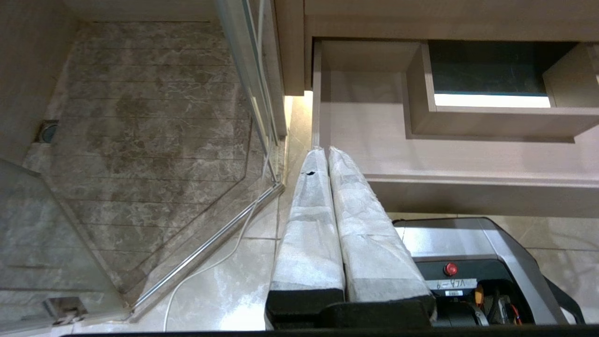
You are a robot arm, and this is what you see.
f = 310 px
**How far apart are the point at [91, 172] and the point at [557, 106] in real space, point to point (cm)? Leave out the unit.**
142.4

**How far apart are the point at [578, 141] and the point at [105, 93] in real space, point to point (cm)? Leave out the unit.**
152.2

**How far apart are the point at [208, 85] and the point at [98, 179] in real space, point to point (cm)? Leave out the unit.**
50.5

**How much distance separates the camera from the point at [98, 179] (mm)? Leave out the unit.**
1010

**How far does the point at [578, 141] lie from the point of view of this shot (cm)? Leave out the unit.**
79.0

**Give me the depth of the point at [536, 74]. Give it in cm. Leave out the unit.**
89.4

